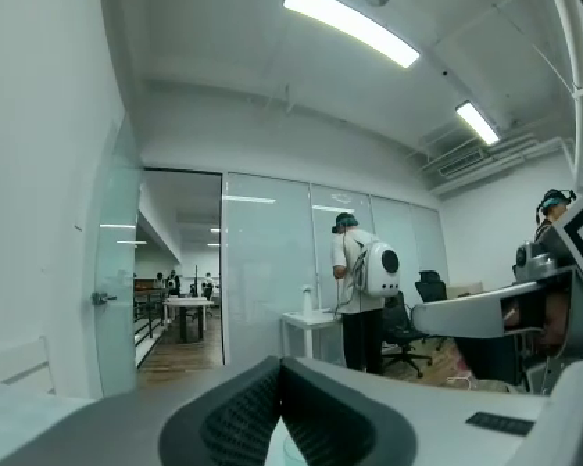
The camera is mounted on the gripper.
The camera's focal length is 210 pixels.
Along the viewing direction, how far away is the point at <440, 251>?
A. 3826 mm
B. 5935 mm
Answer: A.
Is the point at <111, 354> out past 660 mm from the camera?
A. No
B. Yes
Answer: B.
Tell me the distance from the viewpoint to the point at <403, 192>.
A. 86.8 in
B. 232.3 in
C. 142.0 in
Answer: C.
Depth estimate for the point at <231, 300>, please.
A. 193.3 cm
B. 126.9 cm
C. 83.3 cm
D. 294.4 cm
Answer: A.
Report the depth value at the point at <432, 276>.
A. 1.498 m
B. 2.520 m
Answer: B.
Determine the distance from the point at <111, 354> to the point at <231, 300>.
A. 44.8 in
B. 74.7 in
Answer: A.
